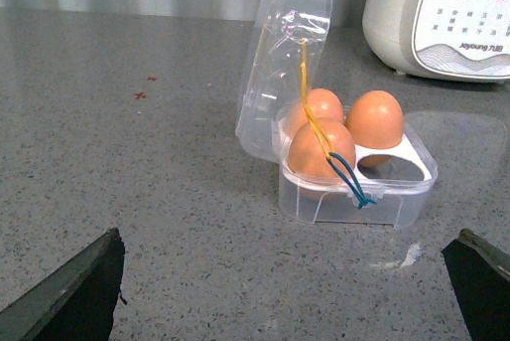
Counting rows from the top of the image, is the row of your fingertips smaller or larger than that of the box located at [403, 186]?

Larger.

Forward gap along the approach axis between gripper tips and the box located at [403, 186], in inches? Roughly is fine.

5 in.

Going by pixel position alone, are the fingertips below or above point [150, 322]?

Above.

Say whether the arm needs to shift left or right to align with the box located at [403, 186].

Right.

